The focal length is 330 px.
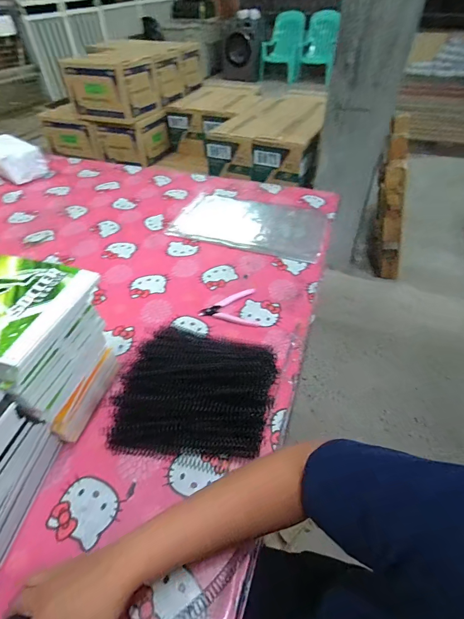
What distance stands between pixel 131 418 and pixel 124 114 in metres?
2.008

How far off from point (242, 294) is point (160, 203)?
0.478 metres

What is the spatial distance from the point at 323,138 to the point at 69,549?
5.806ft

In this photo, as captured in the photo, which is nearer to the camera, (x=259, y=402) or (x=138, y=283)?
(x=259, y=402)

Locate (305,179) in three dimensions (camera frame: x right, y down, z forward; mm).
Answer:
(396, -700, 1766)

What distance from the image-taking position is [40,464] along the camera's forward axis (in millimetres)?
436

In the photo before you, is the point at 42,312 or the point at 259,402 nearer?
the point at 42,312

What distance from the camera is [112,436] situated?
471 millimetres

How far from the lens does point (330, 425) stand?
1372 mm

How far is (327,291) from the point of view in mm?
1912

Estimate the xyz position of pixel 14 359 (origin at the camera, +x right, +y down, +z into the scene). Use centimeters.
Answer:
(-20.9, 4.8, 31.4)

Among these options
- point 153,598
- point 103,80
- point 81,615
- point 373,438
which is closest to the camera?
point 81,615

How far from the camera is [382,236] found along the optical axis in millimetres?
1838

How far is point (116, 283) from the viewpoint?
2.398 ft

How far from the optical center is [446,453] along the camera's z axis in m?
1.302

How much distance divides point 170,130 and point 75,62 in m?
0.661

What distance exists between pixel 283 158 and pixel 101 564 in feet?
5.613

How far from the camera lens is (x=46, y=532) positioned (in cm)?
40.7

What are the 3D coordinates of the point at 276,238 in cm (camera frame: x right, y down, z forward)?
(11.2, -17.8, 81.7)

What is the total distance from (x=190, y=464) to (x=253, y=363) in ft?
0.553

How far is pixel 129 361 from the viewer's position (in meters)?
0.534

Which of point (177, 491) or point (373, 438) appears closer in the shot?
point (177, 491)

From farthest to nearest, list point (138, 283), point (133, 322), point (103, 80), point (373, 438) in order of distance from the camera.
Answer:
point (103, 80)
point (373, 438)
point (138, 283)
point (133, 322)
